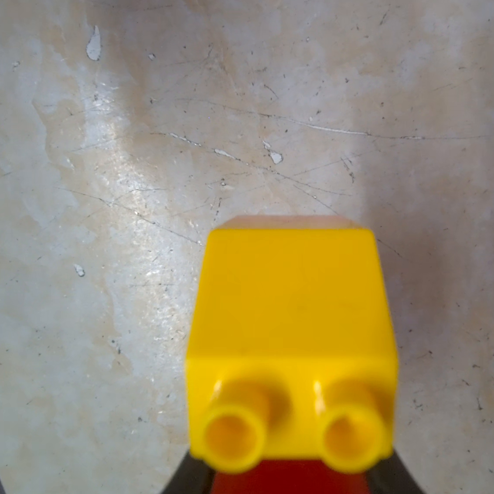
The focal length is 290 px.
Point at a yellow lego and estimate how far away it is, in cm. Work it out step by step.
Location: (319, 396)
Opposite edges: (188, 344), (394, 344)
Size in the image = 394 - 188 = 206 px
Real size ≈ 4.3 cm
Depth = focal length · real size / size in the image = 290 · 4.3 / 206 = 6.1 cm
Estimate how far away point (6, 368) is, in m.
0.20
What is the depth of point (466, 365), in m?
0.19
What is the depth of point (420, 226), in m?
0.17
